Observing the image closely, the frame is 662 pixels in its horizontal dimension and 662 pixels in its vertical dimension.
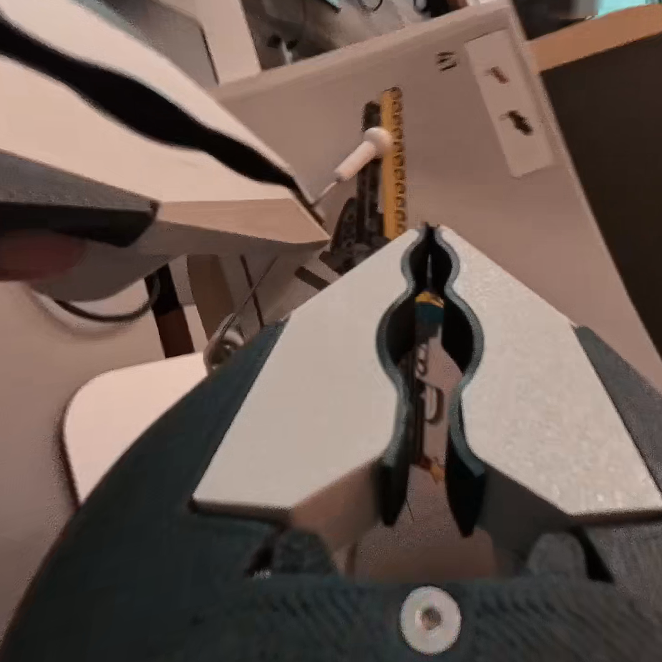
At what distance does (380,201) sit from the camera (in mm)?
176

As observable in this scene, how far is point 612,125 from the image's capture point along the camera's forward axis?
0.167 m

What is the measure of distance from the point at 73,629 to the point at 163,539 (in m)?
0.011

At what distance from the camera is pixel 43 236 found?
0.121 meters

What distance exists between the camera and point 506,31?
0.553ft

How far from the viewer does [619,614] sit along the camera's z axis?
49 millimetres

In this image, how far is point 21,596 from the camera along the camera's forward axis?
0.843 ft

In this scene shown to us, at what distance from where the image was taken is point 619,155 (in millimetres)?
165

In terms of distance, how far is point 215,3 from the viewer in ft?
1.545

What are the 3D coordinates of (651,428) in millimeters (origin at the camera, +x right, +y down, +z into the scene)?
(48, 14, 68)

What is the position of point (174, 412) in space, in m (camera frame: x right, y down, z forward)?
(-0.022, 0.011, 0.085)

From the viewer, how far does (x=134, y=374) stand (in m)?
0.313

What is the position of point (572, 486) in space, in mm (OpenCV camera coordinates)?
(33, 20, 64)
